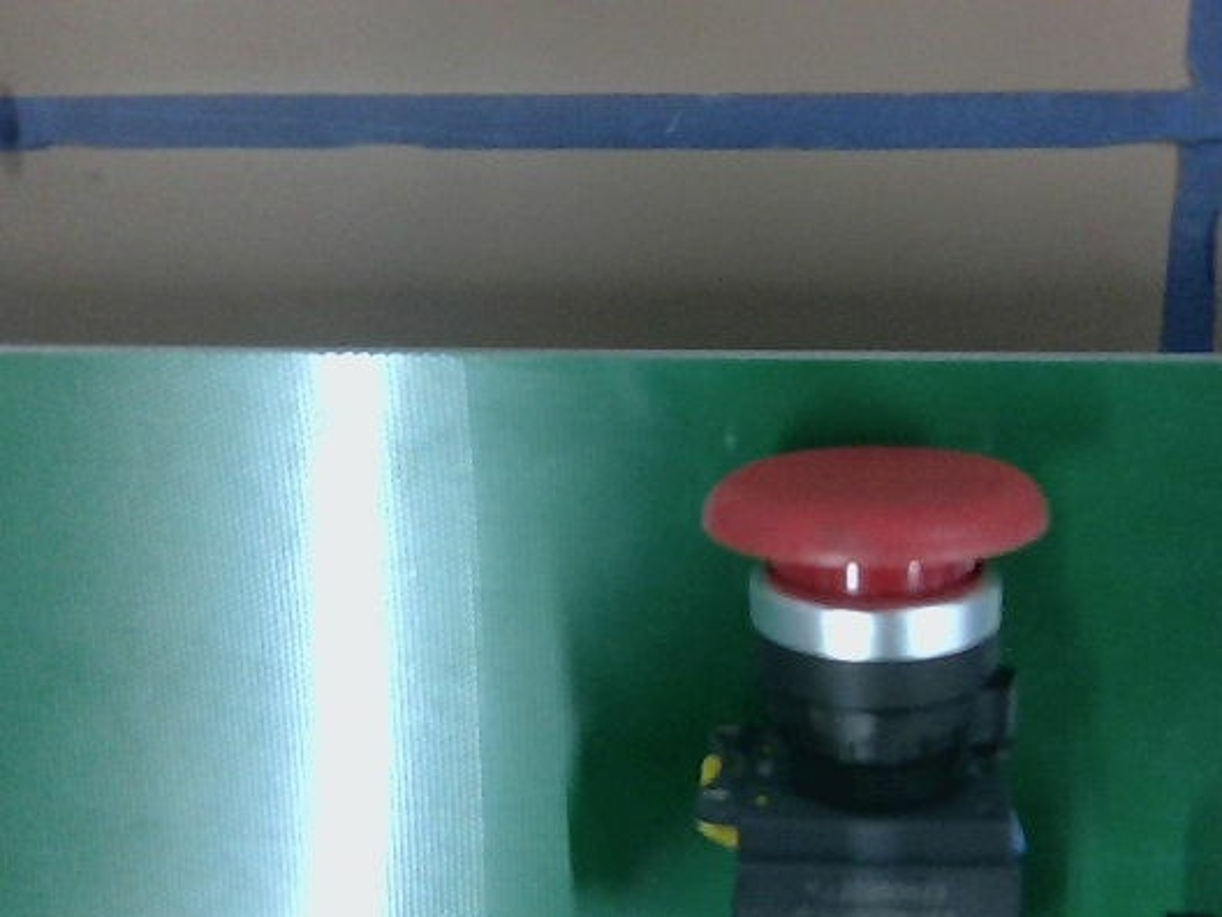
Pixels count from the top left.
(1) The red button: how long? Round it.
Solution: From one end to the other, the red button is roughly 4 centimetres.
